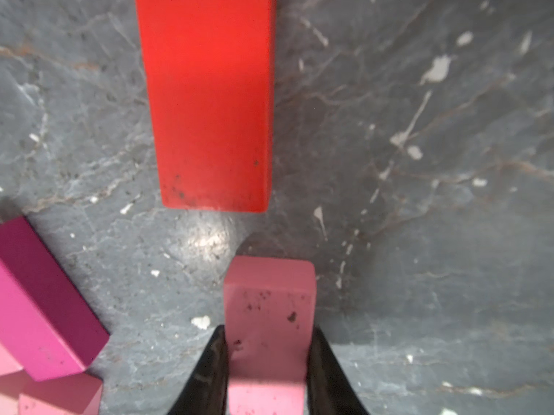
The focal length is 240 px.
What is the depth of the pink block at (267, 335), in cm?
8.0
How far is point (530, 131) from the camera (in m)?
0.067
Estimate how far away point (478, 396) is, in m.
0.101
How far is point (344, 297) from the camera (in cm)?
9.1
